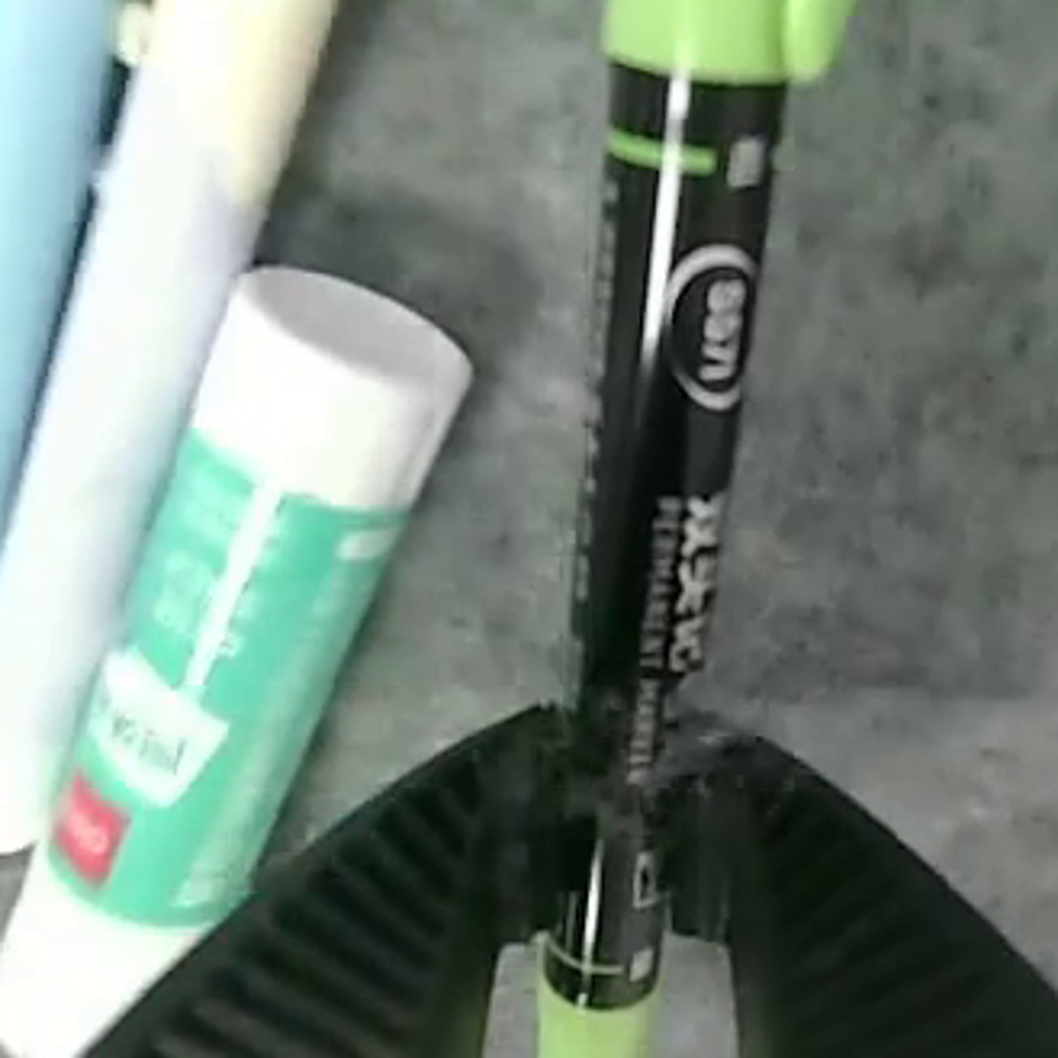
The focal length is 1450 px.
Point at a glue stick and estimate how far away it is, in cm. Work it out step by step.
Pixel: (329, 393)
Opposite edges: (114, 644), (311, 730)
Size in pixels = √((311 − 114)² + (730 − 644)²) = 215 px
Physical size ≈ 1.8 cm
Depth = focal length × physical size / size in pixels = 1450 × 1.8 / 215 = 12.1 cm
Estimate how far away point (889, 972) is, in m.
0.099
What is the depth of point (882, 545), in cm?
13.5
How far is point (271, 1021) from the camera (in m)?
0.090
